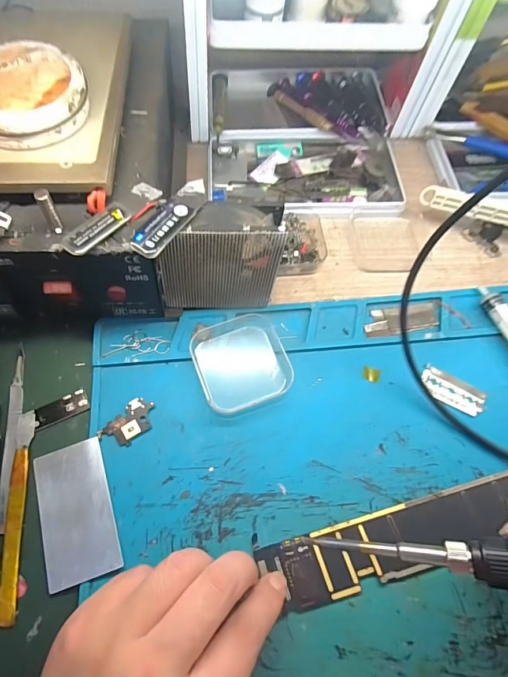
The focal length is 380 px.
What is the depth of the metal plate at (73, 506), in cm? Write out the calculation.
Edge pixels: (61, 448), (87, 582)
Physical size ~ 8.5 cm
Size in pixels = sqrt((87 - 61)**2 + (582 - 448)**2) = 136 px
Depth = focal length * physical size / size in pixels = 380 * 8.5 / 136 = 23.8 cm
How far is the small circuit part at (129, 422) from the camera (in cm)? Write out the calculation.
Edge pixels: (100, 439), (142, 398)
Physical size ~ 4.0 cm
Size in pixels = sqrt((142 - 100)**2 + (439 - 398)**2) = 59 px
Depth = focal length * physical size / size in pixels = 380 * 4.0 / 59 = 25.8 cm
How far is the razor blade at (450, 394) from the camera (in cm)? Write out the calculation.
Edge pixels: (422, 376), (484, 408)
Physical size ~ 4.9 cm
Size in pixels = sqrt((484 - 422)**2 + (408 - 376)**2) = 70 px
Depth = focal length * physical size / size in pixels = 380 * 4.9 / 70 = 26.6 cm
